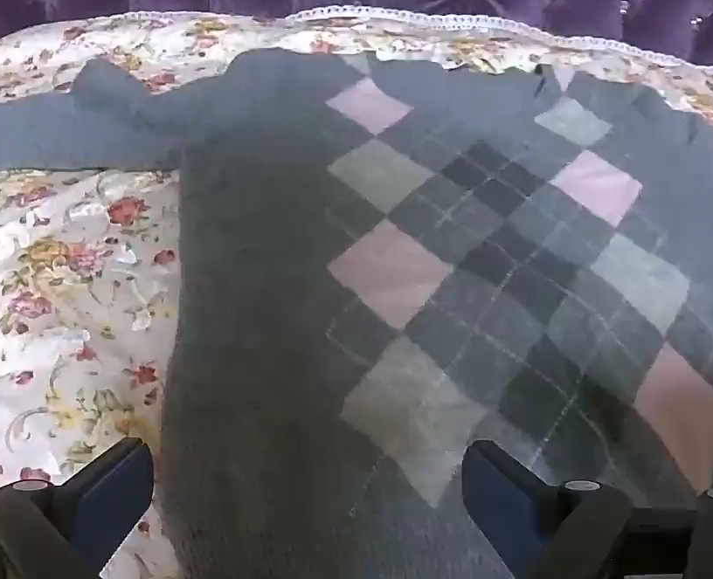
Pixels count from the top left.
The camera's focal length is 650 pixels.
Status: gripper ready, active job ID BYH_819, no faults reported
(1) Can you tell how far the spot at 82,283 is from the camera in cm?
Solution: Around 32.4 cm
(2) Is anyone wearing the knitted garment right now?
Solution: No, nobody is.
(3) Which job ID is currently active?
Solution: BYH_819
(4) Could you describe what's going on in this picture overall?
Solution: A grey knitted sweater with a diamond pattern in pink and pale tones is spread out on a cream fabric printed with flowers. Purple material runs along the top edge, and dark gripper fingers reach in from the bottom.
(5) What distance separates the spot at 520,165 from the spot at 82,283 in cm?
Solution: Around 28.5 cm
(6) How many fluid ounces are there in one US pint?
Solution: 16 US fluid ounces
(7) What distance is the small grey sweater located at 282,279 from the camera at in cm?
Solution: Around 32.1 cm
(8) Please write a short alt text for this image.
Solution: A grey argyle sweater laid out on floral fabric in front of a robot gripper.
